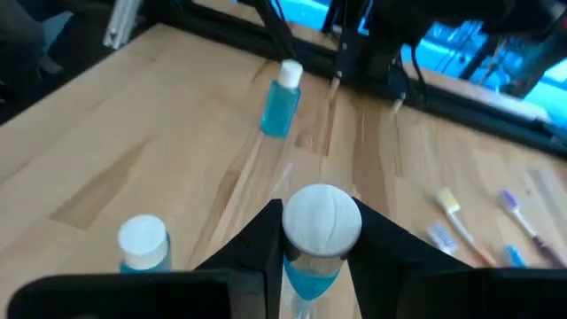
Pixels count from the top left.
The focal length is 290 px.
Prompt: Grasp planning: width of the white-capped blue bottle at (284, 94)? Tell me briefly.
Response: Roughly 3.3 centimetres.

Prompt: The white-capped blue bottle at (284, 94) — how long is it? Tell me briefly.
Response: 9.0 centimetres.

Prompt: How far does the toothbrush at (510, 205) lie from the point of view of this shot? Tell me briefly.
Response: About 35.9 centimetres.

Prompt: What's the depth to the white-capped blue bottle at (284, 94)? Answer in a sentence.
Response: The depth is 31.0 centimetres.

